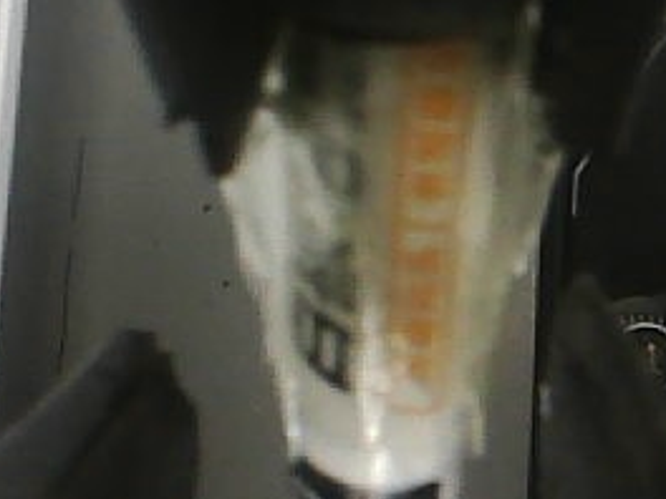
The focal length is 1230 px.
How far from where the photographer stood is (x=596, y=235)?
0.964 m

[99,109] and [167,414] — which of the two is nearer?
[167,414]

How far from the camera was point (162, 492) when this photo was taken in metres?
0.103

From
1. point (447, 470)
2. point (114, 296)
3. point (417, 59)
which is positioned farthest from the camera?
point (114, 296)

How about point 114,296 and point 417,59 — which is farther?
point 114,296

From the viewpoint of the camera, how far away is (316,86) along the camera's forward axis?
78mm

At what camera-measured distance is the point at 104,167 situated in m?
1.111

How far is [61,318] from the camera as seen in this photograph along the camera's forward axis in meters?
1.106

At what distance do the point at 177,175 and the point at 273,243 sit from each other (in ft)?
3.372

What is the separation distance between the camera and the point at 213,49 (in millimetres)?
74

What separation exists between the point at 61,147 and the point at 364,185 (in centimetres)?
106.6

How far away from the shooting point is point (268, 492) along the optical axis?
108.7cm

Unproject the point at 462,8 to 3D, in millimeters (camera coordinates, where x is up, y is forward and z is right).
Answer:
(14, 71, 8)

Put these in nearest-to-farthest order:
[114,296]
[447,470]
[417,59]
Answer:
[417,59], [447,470], [114,296]

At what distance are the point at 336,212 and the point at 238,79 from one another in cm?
1.2

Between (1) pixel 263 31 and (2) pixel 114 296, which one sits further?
(2) pixel 114 296

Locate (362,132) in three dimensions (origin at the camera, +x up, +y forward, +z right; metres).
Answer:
(0.007, 0.079, 0.002)

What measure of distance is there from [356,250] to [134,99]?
3.455ft

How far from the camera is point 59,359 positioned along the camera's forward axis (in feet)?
3.624

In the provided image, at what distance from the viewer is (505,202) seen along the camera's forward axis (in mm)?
85

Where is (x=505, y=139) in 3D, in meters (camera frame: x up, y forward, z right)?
(0.007, 0.081, 0.011)
